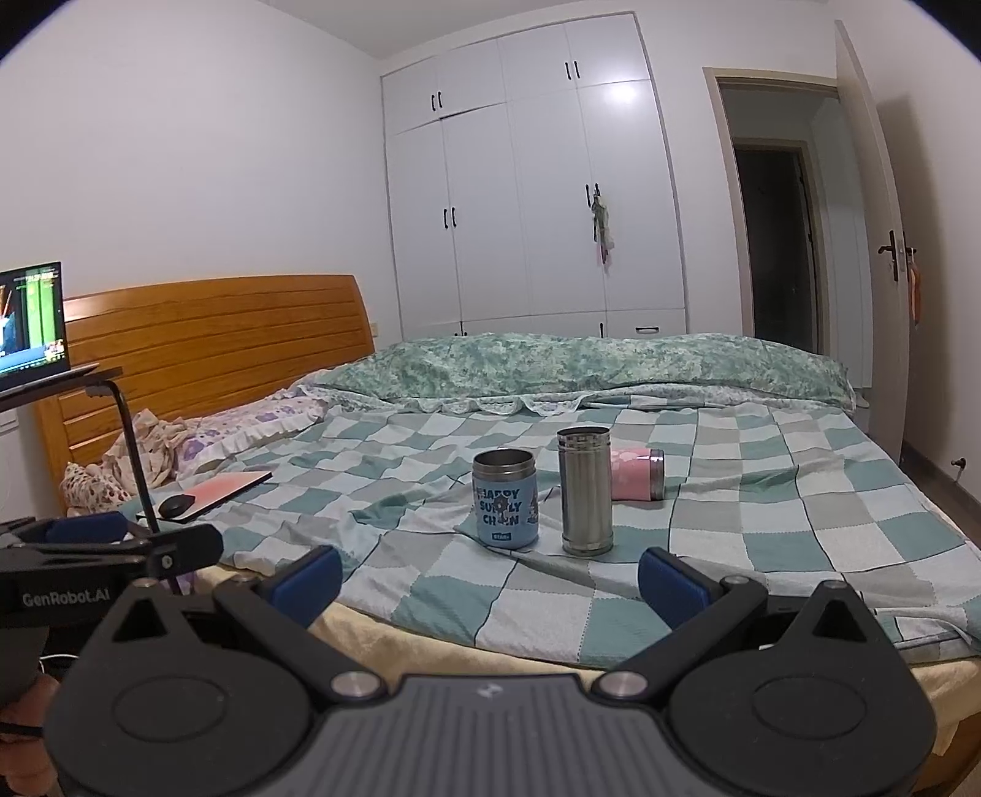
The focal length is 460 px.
If the robot picked up the wooden headboard at (214,350), it would carry it to the blue printed cup at (506,504) by moving it to the right in the frame.
Horizontal move in the image needed to bring the wooden headboard at (214,350) to the tall steel cup at (585,490): right.
The side of the image the wooden headboard at (214,350) must move toward to reach the pink cup at (637,472) is the right.
